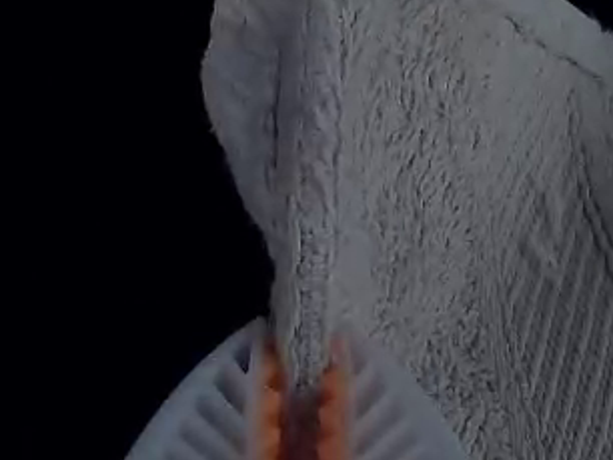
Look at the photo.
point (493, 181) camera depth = 149 mm
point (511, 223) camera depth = 148 mm
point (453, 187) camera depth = 147 mm
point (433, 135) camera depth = 147 mm
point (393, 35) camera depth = 145 mm
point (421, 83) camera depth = 146 mm
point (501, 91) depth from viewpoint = 150 mm
